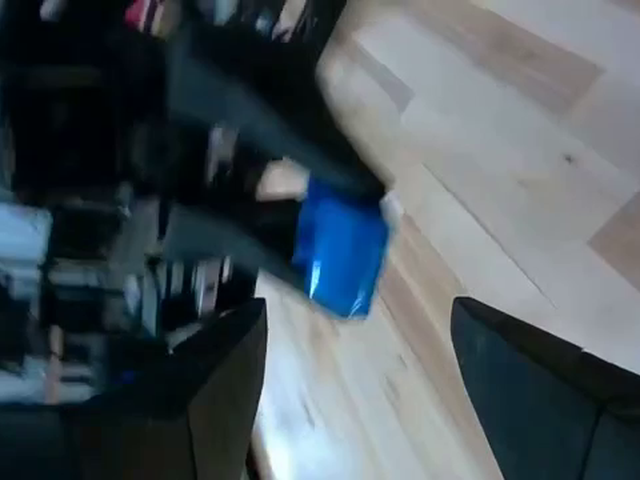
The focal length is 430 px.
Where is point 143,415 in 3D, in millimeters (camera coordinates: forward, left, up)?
(50, 21, -20)

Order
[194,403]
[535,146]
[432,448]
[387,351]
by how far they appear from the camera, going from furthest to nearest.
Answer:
[387,351]
[432,448]
[535,146]
[194,403]

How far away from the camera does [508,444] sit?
8.1 centimetres

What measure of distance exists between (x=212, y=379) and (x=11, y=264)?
4412mm

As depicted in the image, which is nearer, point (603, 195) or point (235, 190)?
point (235, 190)

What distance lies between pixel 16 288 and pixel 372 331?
408.9 cm

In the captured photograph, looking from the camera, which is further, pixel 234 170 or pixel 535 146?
pixel 535 146

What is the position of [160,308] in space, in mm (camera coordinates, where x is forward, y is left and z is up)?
(202, 75, -32)

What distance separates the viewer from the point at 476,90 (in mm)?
371

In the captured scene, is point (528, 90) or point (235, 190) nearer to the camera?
point (235, 190)

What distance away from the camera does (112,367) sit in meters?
3.321

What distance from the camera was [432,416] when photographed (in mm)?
357

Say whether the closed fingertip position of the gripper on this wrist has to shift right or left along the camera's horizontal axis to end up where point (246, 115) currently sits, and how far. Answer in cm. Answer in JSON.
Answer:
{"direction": "left", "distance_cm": 3.4}

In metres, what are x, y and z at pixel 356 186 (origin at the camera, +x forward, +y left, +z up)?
(0.127, -0.011, 0.016)

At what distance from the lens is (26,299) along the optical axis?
3.577 meters

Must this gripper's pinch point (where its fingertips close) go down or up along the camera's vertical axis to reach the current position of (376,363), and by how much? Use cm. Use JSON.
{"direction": "down", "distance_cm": 10.0}

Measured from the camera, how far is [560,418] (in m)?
0.066

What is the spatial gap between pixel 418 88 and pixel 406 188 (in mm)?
102

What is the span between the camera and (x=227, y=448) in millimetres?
75

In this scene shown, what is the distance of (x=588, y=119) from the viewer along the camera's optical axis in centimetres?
28.9

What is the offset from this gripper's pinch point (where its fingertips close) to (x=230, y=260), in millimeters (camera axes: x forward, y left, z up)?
(63, 46, 12)

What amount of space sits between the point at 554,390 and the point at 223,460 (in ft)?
0.183

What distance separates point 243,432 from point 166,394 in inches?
1.23

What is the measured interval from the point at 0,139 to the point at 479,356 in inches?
6.39

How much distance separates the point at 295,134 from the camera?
0.445 ft

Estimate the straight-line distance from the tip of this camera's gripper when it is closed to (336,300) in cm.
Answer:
2.7

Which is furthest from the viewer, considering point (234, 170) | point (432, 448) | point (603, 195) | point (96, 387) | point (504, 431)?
point (96, 387)
